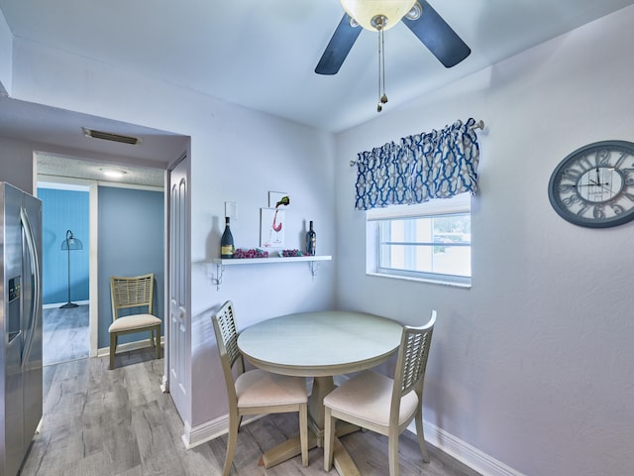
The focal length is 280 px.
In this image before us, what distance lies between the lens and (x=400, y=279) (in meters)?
2.19

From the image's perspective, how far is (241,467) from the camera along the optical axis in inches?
67.4

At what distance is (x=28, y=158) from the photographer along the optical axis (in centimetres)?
207

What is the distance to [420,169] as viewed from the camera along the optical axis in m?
1.98

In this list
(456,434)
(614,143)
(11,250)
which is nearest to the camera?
(614,143)

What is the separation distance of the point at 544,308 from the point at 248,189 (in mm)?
2029

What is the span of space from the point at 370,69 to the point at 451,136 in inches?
25.9

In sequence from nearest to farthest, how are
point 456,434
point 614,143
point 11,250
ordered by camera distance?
1. point 614,143
2. point 11,250
3. point 456,434

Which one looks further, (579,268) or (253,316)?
(253,316)

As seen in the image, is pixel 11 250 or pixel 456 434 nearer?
pixel 11 250

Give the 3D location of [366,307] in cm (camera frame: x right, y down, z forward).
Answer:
(43, 62, 248)

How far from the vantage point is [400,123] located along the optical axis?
220cm

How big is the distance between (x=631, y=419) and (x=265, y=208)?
7.64 feet

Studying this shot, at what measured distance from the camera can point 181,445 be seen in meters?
1.91

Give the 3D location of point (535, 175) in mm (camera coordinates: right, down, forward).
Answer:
(1177, -339, 1510)

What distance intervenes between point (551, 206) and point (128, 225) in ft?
14.1

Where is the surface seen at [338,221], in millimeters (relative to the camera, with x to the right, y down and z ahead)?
(210, -161, 2766)

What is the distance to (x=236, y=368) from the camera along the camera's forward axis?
7.11ft

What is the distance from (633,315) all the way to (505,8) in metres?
1.47

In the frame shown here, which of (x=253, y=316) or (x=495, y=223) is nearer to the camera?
(x=495, y=223)

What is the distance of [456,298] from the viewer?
1.84 metres

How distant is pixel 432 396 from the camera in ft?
6.40

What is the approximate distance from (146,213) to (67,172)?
944 millimetres
